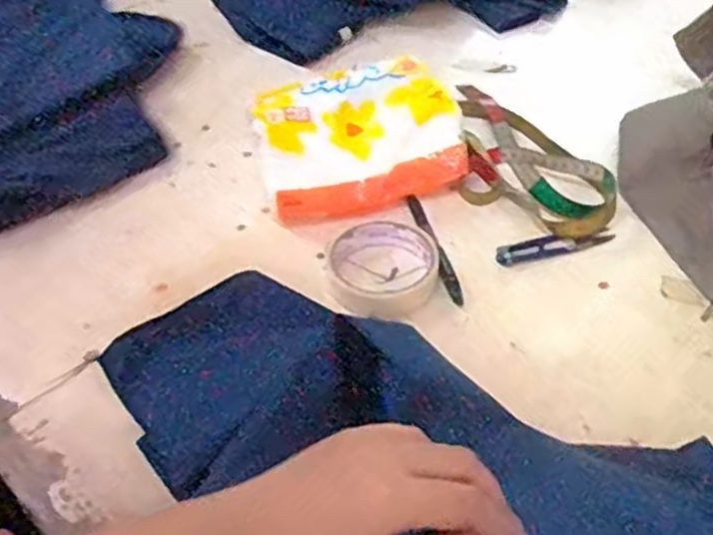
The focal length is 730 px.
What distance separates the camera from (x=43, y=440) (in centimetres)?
49.8

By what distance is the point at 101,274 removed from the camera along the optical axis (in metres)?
0.612

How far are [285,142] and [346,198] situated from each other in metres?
0.072

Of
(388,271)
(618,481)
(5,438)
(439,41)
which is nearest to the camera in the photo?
(618,481)

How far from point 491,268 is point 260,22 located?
495 millimetres

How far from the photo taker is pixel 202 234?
25.11 inches

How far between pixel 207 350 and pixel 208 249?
13.6 cm

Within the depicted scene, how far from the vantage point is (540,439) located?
0.441 meters

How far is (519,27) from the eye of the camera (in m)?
0.874

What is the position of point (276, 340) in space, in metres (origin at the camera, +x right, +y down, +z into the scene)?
(-0.055, 0.050, 0.507)

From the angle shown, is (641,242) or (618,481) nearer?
(618,481)

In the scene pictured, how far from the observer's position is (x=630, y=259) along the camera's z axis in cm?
59.5

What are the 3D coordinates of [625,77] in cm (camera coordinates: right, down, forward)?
(31.3, -22.1, 83.8)

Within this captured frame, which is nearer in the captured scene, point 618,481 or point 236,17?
point 618,481

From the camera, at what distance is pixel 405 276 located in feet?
1.928

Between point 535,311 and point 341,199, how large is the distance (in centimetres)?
18.6

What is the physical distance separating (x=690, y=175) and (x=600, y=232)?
11.5 centimetres

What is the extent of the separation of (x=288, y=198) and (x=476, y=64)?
33.1cm

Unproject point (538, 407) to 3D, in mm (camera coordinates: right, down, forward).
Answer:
(129, 99, 513)

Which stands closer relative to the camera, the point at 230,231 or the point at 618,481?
the point at 618,481

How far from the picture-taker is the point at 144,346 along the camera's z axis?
1.748ft

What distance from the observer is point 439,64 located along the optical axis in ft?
2.631

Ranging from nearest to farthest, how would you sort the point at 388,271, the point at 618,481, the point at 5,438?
the point at 618,481, the point at 5,438, the point at 388,271
